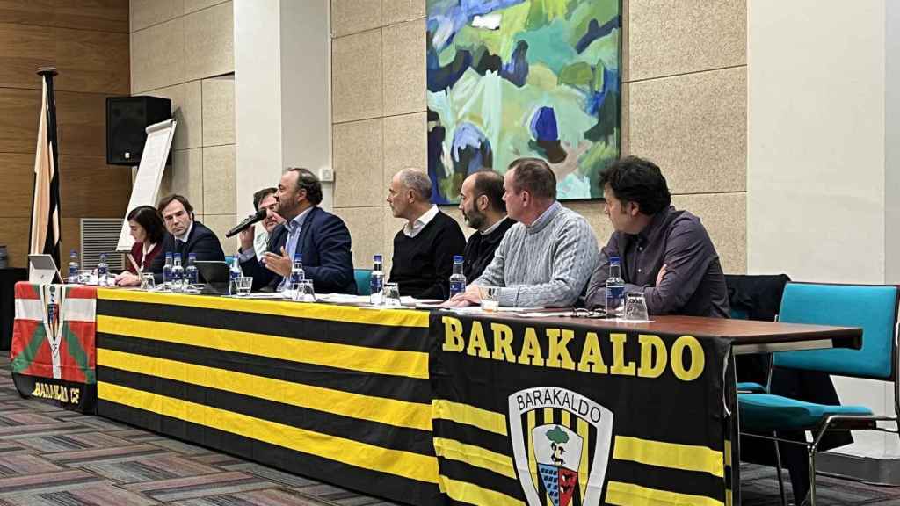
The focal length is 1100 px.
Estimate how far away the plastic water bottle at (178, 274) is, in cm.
546.1
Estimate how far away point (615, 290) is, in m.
3.324
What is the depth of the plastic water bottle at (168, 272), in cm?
554.3
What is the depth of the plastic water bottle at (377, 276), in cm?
428.9
